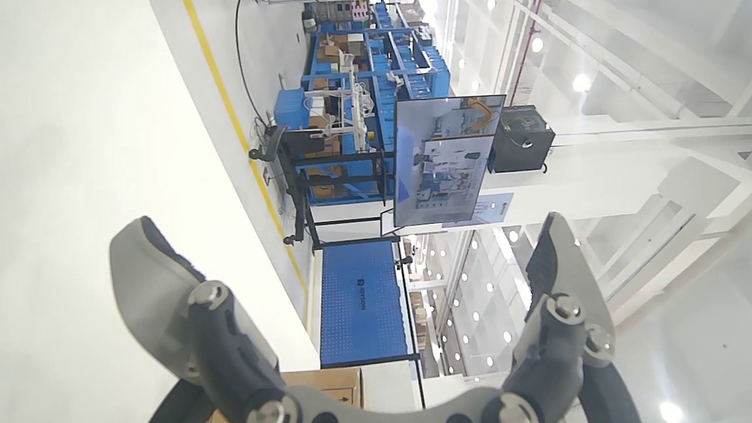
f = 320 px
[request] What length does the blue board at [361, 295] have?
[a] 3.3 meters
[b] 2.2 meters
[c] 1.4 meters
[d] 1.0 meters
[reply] c
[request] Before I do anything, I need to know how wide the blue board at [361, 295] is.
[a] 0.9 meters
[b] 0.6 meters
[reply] a
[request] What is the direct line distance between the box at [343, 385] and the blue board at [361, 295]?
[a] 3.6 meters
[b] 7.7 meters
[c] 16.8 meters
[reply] a
